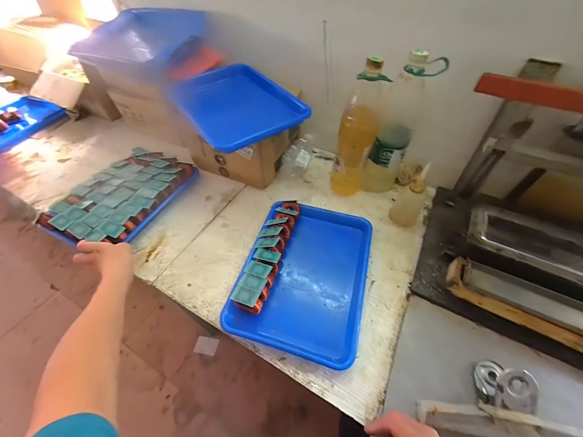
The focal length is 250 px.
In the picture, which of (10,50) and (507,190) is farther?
(10,50)

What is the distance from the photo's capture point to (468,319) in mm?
471

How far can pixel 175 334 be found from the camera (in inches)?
44.52

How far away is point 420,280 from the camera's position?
20.04 inches

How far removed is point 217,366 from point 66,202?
825 mm

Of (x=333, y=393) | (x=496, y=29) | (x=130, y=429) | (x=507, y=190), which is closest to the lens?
(x=333, y=393)

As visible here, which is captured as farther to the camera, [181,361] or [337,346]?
[181,361]

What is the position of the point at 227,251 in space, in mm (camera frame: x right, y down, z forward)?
(-151, 78, 583)

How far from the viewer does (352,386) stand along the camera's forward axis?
414 mm

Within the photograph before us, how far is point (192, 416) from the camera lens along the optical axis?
96.0 centimetres

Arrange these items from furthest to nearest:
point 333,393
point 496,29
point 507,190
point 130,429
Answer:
1. point 130,429
2. point 507,190
3. point 496,29
4. point 333,393

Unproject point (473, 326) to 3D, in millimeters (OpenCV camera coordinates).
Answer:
(339, 202, 463)

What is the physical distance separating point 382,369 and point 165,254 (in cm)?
50.7

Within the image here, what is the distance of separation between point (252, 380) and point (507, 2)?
1306 millimetres

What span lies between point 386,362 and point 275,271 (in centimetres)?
25.6

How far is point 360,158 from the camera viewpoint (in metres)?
0.565

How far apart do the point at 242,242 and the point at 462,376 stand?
48.8 centimetres

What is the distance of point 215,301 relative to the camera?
0.505 m

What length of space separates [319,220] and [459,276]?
30.0 centimetres

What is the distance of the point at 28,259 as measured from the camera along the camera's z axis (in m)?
1.430

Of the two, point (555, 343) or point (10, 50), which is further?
point (10, 50)

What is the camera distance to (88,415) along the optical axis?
24.3 centimetres

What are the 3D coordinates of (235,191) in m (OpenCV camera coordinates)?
(-0.158, -0.077, 0.701)
